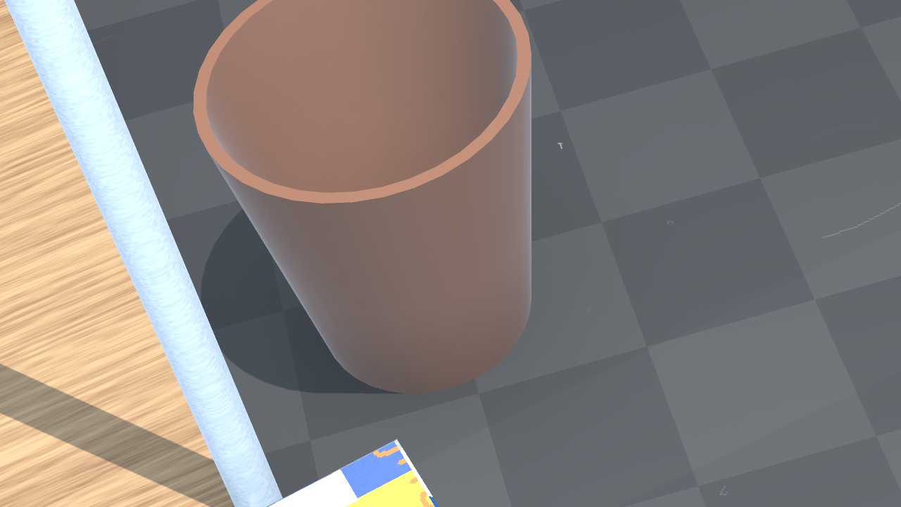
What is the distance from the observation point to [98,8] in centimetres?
60.4

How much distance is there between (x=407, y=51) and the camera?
0.481 metres

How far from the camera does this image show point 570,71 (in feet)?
1.815

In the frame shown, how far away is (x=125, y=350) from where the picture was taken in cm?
50.7

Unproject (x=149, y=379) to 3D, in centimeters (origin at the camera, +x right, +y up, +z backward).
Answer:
(-7.6, -3.2, -49.9)

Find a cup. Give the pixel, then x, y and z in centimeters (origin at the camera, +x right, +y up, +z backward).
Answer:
(375, 121), at (-1.9, 3.3, -49.6)

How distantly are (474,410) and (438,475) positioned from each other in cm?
2.0

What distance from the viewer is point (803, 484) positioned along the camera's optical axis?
455 millimetres

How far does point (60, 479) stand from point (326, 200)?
0.114m

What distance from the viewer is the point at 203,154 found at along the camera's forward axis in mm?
556

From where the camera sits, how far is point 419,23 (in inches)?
18.68

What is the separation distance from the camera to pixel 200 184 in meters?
0.549

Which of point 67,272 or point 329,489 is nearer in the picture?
point 329,489

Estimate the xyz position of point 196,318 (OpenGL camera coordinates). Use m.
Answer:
(-0.053, -0.013, -0.411)

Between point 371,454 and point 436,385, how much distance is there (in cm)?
9.0

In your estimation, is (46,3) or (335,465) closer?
(46,3)

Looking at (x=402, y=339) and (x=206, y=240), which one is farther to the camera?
(x=206, y=240)

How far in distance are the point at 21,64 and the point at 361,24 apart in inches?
5.91
